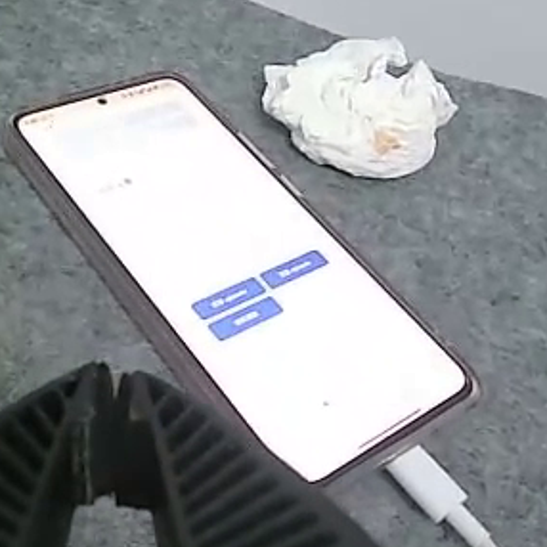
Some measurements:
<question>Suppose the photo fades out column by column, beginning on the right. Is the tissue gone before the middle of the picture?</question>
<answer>yes</answer>
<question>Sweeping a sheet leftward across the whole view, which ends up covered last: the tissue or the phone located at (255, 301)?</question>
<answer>the phone</answer>
